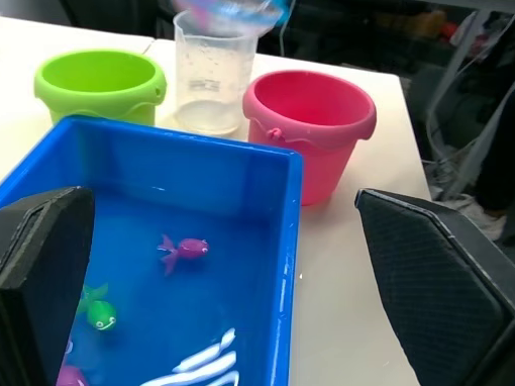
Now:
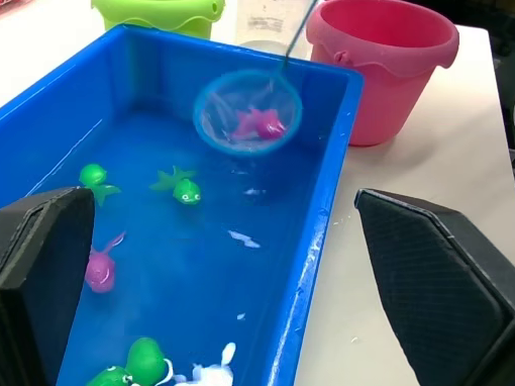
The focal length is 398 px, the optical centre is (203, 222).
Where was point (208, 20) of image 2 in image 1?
[152, 104]
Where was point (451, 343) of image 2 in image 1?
on the gripper
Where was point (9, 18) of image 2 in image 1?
out of view
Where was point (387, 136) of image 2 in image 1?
[325, 194]
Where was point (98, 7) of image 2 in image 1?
[42, 98]
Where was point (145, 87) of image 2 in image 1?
[98, 170]
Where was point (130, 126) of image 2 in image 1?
hidden
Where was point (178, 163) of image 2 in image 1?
[138, 245]
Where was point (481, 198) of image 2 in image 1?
hidden
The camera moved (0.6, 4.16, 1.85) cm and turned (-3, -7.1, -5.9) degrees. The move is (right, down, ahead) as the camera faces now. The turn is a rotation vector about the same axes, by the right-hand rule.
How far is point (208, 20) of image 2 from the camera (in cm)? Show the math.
Match in image 1: (152, 104)
Lens distortion: small
Without the rotation = (152, 104) rotated by (3, 7.1, 5.9) degrees = (215, 80)
Disparity in y = 80 − 20 = 60 px
Pixels from centre = 80 − 222 = -142 px
Depth = (focal length × move down − pixels from centre × move ahead) ÷ disparity = (398 × 4.16 − (-142) × 1.85) ÷ 60 = (1655.68 − (-262.7)) ÷ 60 = 1918.38 ÷ 60 = 32.0 cm
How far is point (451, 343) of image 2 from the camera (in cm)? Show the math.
Match in image 1: it moves with the camera, so can't triangulate
Depth by eye ≈ 6.5 cm
